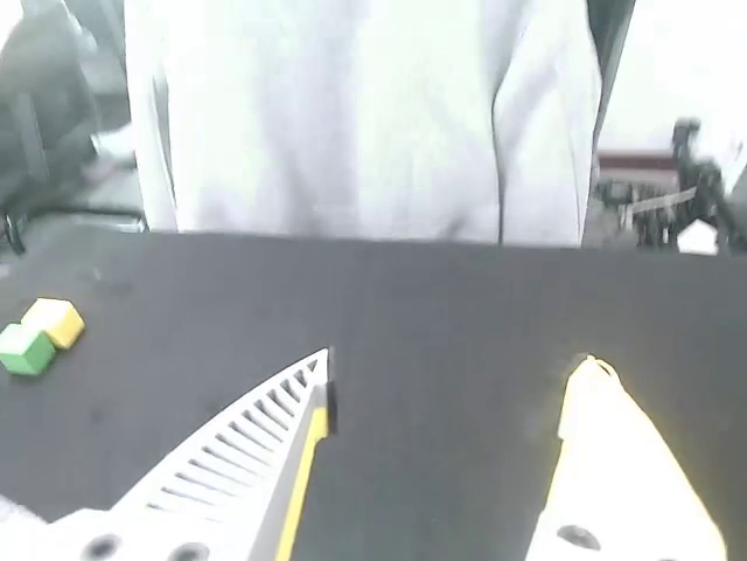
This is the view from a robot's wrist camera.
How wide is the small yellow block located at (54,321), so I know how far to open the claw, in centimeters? 3.7 centimeters
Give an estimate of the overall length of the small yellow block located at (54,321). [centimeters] 5.2 centimeters
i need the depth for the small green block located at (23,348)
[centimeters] 47.0 centimeters
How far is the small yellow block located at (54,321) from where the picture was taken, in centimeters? 49.5 centimeters
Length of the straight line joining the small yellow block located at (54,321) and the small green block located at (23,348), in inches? 1.4 inches
